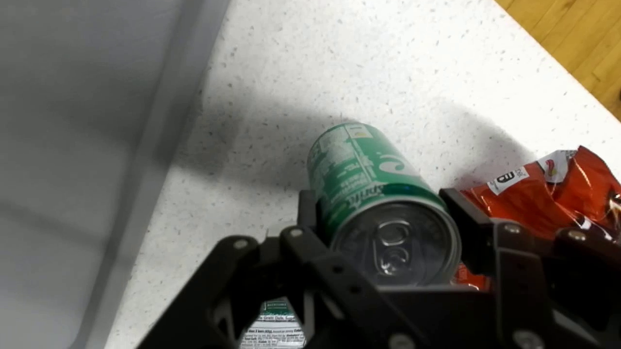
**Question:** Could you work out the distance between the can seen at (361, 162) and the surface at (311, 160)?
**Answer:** approx. 4.8 cm

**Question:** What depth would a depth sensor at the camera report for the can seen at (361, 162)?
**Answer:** approx. 15.7 cm

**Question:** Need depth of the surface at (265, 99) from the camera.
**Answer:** approx. 21.3 cm

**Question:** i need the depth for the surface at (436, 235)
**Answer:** approx. 14.2 cm

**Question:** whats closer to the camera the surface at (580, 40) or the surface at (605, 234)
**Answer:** the surface at (605, 234)

